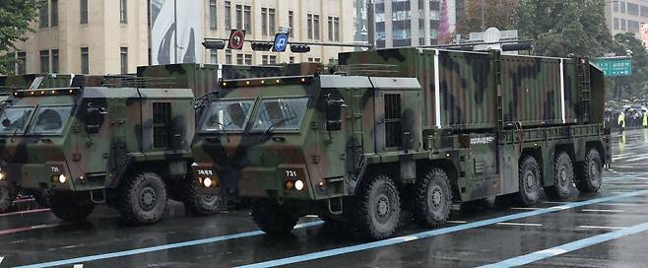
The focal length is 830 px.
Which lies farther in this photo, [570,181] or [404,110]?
[570,181]

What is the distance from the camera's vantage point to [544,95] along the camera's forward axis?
54.9 ft

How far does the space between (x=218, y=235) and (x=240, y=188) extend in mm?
1619

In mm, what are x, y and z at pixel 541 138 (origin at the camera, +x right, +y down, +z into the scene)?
(4259, 87, 16219)

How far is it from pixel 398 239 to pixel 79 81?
6692mm

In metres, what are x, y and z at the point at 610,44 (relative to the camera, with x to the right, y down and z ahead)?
(21.83, -6.80, 63.09)

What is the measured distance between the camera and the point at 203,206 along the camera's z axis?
1574cm

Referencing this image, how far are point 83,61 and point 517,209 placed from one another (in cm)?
3531

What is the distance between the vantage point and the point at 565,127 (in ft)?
56.2

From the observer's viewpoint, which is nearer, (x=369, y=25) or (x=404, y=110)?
(x=404, y=110)

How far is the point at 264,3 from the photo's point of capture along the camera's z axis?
57.4 metres

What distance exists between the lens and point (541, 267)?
970 cm

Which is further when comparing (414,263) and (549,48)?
(549,48)

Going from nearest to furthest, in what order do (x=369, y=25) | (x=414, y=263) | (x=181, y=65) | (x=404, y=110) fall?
1. (x=414, y=263)
2. (x=404, y=110)
3. (x=181, y=65)
4. (x=369, y=25)

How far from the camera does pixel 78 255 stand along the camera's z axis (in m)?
11.3

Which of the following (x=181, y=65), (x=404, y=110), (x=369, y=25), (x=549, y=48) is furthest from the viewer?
(x=549, y=48)

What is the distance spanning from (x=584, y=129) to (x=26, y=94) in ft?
37.2

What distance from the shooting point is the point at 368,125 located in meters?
11.8

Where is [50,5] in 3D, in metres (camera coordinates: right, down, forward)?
(-15.41, -7.25, 46.62)

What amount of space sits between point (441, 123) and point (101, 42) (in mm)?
34841

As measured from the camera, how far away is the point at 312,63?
11.6 meters

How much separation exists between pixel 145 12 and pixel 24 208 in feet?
101

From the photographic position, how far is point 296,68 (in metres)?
11.7
